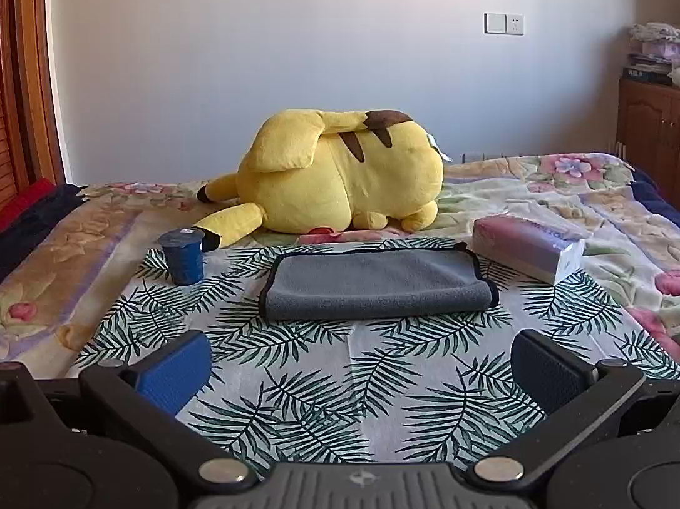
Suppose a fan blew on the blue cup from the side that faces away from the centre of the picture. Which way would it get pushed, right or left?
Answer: right
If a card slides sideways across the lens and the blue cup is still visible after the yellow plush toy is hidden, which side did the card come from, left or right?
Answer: right
